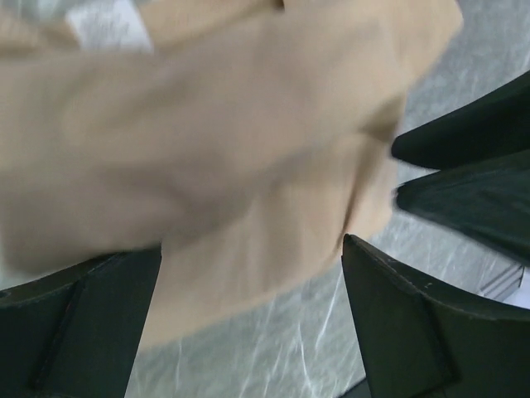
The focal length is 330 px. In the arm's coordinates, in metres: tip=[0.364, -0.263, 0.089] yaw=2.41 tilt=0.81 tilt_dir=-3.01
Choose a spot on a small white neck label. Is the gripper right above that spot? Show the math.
Small white neck label: pixel (108, 24)
Going straight down, the gripper lands at: (190, 199)
Error right in the picture ~ -0.039 m
Error up in the picture ~ 0.096 m
Picture right, in the arm's axes = (cos(yaw), sin(yaw)) = (cos(2.41), sin(2.41)) = (-0.744, 0.668)
Picture up, in the arm's axes = (-sin(yaw), cos(yaw)) = (-0.668, -0.744)
Move = error right * picture right + error up * picture up = -0.039 * (-0.744, 0.668) + 0.096 * (-0.668, -0.744) = (-0.035, -0.097) m
Target = tip + move = (0.364, -0.263) + (-0.035, -0.097) = (0.329, -0.360) m
Length of the move = sqrt((-0.035)**2 + (-0.097)**2) = 0.103 m
Lined up (within 0.02 m)? 0.103 >= 0.02, so no
